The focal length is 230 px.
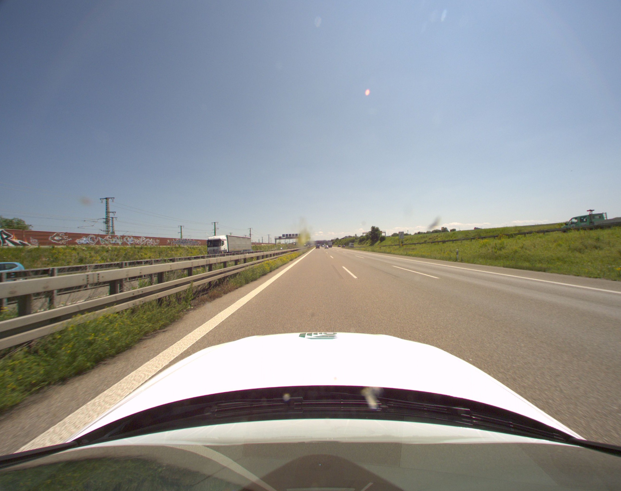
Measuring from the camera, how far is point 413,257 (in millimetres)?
27339

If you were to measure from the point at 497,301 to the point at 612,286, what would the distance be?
6006mm

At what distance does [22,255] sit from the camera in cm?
2739

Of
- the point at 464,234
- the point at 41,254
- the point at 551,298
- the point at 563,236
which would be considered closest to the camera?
the point at 551,298

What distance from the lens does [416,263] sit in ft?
60.5

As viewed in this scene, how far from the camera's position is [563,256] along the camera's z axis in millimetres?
17583

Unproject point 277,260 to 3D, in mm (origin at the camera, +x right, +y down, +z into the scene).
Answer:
(-2768, 1157, 17208)

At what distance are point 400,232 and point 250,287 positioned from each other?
5072 cm

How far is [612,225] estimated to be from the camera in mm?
18997

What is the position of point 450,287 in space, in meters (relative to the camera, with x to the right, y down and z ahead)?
(4.73, 1.50, 8.09)

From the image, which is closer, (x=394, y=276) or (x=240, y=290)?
(x=240, y=290)

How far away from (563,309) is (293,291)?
22.6ft

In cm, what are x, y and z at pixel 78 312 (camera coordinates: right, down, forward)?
(-353, 102, 347)

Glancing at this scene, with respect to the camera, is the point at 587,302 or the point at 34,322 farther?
the point at 587,302

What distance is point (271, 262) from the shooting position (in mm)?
14451

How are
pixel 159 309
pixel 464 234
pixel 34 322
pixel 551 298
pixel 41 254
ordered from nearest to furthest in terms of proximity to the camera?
pixel 34 322
pixel 159 309
pixel 551 298
pixel 41 254
pixel 464 234

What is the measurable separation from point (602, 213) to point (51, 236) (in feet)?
220

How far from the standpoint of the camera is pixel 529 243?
22.4 m

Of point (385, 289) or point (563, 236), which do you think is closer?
point (385, 289)

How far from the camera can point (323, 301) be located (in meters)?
6.30

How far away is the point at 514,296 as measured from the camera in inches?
262

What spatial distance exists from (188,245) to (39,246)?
34547mm

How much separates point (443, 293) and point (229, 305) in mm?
6164
